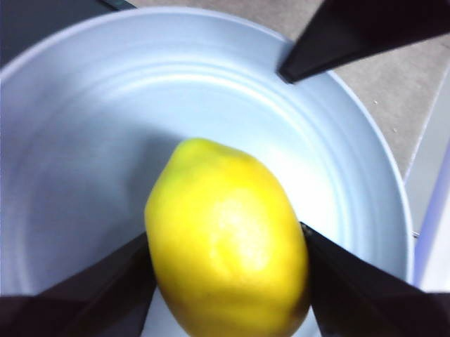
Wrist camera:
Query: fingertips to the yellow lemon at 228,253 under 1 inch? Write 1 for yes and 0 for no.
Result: 0
